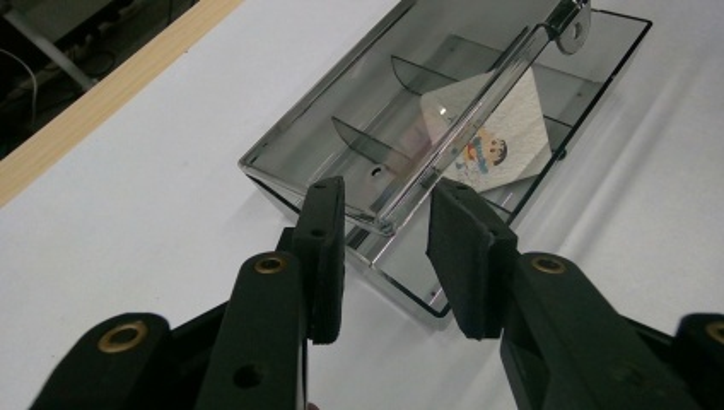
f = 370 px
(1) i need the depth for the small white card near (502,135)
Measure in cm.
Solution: 19.1 cm.
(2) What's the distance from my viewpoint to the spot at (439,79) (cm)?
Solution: 22.4 cm.
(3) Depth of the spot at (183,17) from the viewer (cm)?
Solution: 41.2 cm.
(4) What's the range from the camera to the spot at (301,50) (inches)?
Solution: 11.9 in.
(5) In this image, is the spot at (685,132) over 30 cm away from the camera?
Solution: No.
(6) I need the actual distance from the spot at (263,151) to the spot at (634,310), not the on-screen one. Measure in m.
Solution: 0.191 m.
